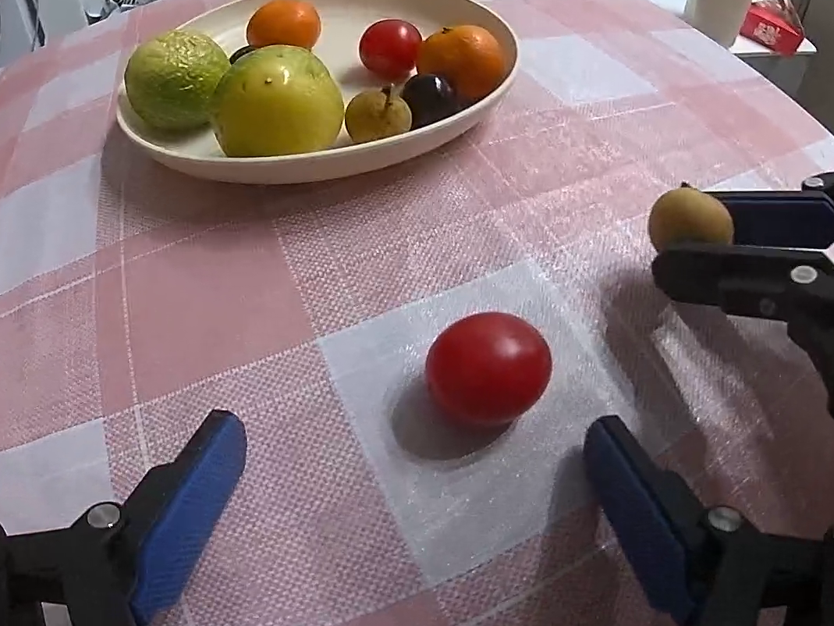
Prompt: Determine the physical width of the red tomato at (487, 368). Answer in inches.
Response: 1.4 in

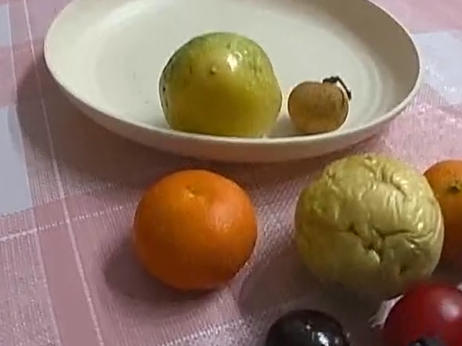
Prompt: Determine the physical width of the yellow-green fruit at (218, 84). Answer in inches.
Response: 2.0 in

